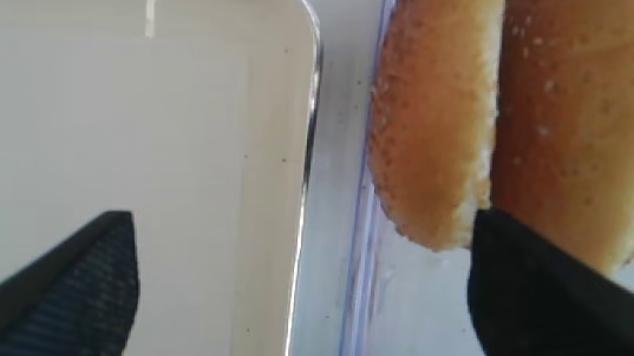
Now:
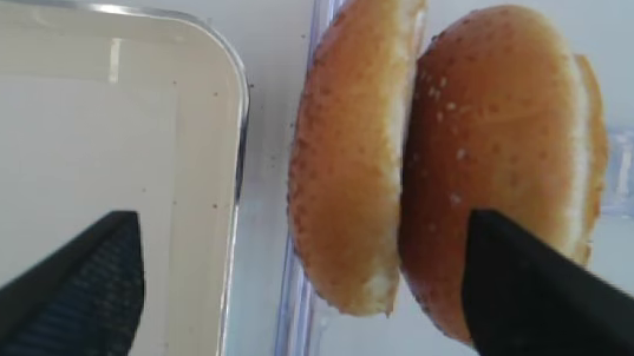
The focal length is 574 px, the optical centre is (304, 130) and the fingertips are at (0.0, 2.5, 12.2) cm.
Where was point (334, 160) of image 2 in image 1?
[428, 88]
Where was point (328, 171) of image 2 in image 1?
[422, 99]
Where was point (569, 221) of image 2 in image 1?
out of view
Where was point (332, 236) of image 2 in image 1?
[422, 164]
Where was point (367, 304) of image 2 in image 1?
[455, 232]
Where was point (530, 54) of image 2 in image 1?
out of view
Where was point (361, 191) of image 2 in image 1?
[456, 116]
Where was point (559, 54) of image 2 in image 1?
out of view
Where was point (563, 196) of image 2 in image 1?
out of view
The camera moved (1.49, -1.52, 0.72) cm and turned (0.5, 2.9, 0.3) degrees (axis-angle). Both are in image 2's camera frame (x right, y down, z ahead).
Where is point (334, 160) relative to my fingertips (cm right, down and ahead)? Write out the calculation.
In image 1: (428, 88)
Lens distortion: small
Without the rotation = (428, 88) rotated by (-0.5, -2.9, -0.3) degrees = (398, 93)
Shift in y = 93 - 160 = -67 px
Pixels from centre = 93 - 130 = -37 px
Depth = (focal length * move down - pixels from centre * move ahead) / shift = (574 * (-1.52) - (-37) * 0.72) / (-67) = (-872.48 - (-26.64)) / (-67) = -845.84 / (-67) = 12.6 cm
Right of the camera = (x - centre x) * depth / focal length = (334 - 304) * 12.6 / 574 = 0.7 cm
Down from the camera = (y - centre y) * depth / focal length = (160 - 130) * 12.6 / 574 = 0.7 cm
Offset = (right, down, depth) - fingertips = (0.7, 0.7, 12.6) - (0.0, 2.5, 12.2) = (0.7, -1.8, 0.4) cm
Would the fingertips close on that exact spot? maybe
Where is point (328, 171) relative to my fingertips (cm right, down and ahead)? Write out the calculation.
In image 1: (422, 99)
Lens distortion: small
Without the rotation = (422, 99) rotated by (-0.5, -2.9, -0.3) degrees = (392, 104)
Shift in y = 104 - 171 = -67 px
Pixels from centre = 104 - 130 = -26 px
Depth = (focal length * move down - pixels from centre * move ahead) / shift = (574 * (-1.52) - (-26) * 0.72) / (-67) = (-872.48 - (-18.72)) / (-67) = -853.76 / (-67) = 12.7 cm
Right of the camera = (x - centre x) * depth / focal length = (328 - 304) * 12.7 / 574 = 0.5 cm
Down from the camera = (y - centre y) * depth / focal length = (171 - 130) * 12.7 / 574 = 0.9 cm
Offset = (right, down, depth) - fingertips = (0.5, 0.9, 12.7) - (0.0, 2.5, 12.2) = (0.5, -1.6, 0.5) cm
Would the fingertips close on that exact spot? maybe
